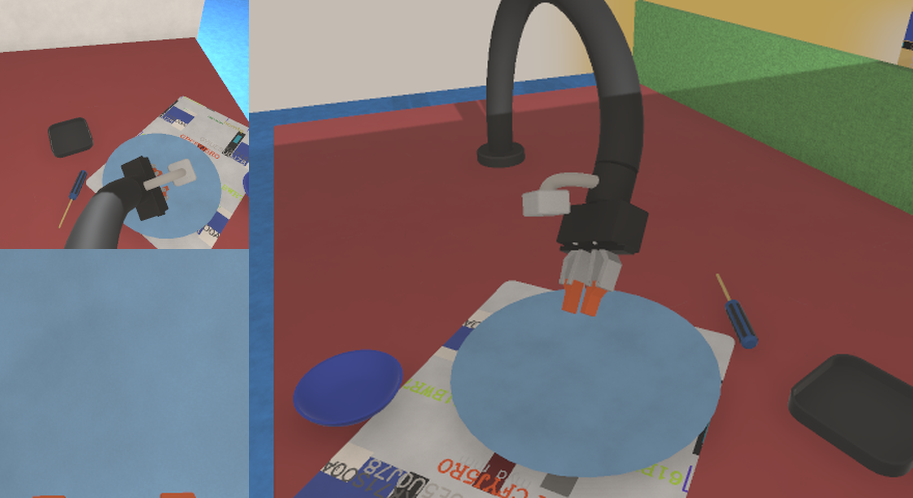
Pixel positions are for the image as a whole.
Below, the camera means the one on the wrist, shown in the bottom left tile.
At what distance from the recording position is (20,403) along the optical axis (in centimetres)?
18.3

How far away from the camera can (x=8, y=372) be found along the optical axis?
19.2 centimetres

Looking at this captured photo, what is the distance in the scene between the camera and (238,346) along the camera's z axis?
0.489ft

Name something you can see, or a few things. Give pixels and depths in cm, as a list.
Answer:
- plate (171,389): 15.4 cm

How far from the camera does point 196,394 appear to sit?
0.150 meters

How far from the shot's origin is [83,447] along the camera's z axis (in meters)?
0.162

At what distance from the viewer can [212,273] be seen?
157 millimetres

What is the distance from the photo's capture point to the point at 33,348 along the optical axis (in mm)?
190

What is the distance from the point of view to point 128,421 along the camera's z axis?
0.158m
